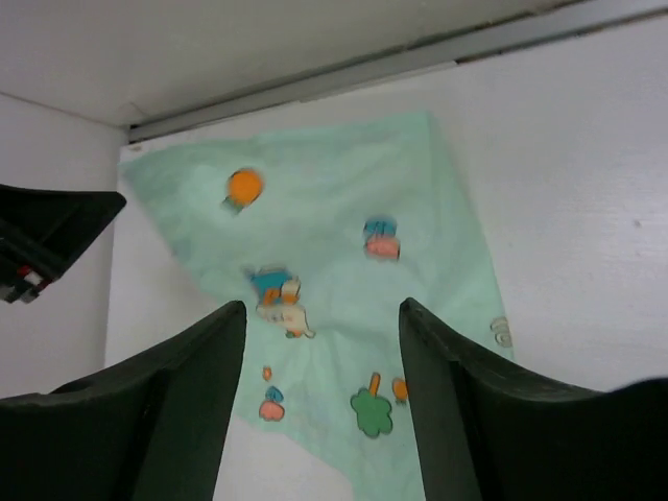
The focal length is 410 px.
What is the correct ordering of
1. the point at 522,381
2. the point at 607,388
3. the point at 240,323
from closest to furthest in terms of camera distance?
the point at 522,381 < the point at 240,323 < the point at 607,388

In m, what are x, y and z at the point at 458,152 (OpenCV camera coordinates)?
(0.108, -0.089, 0.363)

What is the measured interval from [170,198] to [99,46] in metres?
0.220

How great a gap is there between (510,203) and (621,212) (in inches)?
3.00

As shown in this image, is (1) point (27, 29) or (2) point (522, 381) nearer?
(2) point (522, 381)

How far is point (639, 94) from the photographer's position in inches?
11.40

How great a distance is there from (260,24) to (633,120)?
33.2 cm

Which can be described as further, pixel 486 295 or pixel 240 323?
pixel 486 295

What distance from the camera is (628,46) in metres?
0.295

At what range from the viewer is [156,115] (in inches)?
25.75

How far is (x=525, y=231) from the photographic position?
327mm

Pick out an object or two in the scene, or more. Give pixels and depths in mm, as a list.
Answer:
- mat [334,271]: 433 mm

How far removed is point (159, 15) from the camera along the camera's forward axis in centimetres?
39.8

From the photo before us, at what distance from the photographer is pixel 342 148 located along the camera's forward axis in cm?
43.8

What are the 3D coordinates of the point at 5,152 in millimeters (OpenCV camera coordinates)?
(-485, -148, 598)

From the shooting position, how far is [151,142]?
0.663 meters

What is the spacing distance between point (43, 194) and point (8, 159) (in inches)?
17.18

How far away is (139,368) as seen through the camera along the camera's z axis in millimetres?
85
